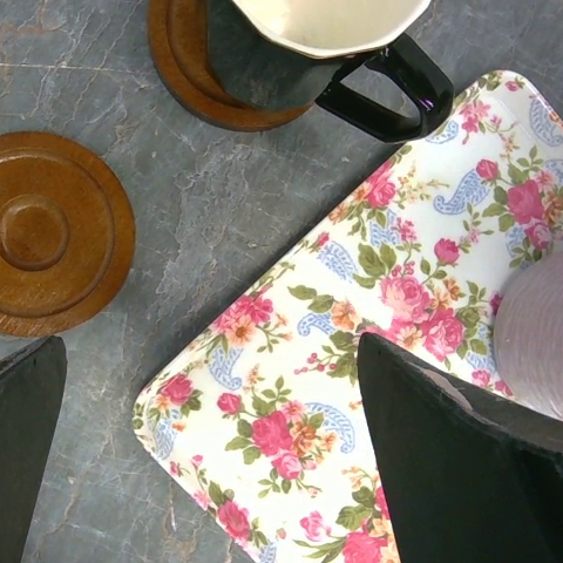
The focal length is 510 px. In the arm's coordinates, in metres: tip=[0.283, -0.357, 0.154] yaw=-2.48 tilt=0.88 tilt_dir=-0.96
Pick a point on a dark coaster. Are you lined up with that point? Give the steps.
Dark coaster: pixel (29, 229)
Going straight down, the gripper lands at: (195, 316)
Error right in the picture ≈ -0.091 m
Error up in the picture ≈ 0.048 m
Picture right, in the arm's axes = (cos(yaw), sin(yaw)) = (cos(-2.48), sin(-2.48)) = (-0.789, -0.614)
Picture up, in the arm's axes = (-sin(yaw), cos(yaw)) = (0.614, -0.789)
Move = error right · picture right + error up · picture up = -0.091 · (-0.789, -0.614) + 0.048 · (0.614, -0.789) = (0.101, 0.018) m
Goal = tip + move = (0.283, -0.357) + (0.101, 0.018) = (0.384, -0.339) m
Distance to move = √(0.101² + 0.018²) = 0.103 m
Lined up (within 0.02 m)? 0.103 ≥ 0.02, so no
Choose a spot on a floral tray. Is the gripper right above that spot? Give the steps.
Floral tray: pixel (492, 192)
Going straight down, the gripper lands at: (195, 316)
Error right in the picture ≈ 0.174 m
Error up in the picture ≈ 0.071 m
Picture right, in the arm's axes = (cos(yaw), sin(yaw)) = (cos(-2.48), sin(-2.48)) = (-0.789, -0.614)
Picture up, in the arm's axes = (-sin(yaw), cos(yaw)) = (0.614, -0.789)
Move = error right · picture right + error up · picture up = 0.174 · (-0.789, -0.614) + 0.071 · (0.614, -0.789) = (-0.094, -0.163) m
Goal = tip + move = (0.283, -0.357) + (-0.094, -0.163) = (0.189, -0.520) m
Distance to move = √((-0.094)² + (-0.163)²) = 0.188 m
Lined up (within 0.02 m)? 0.188 ≥ 0.02, so no
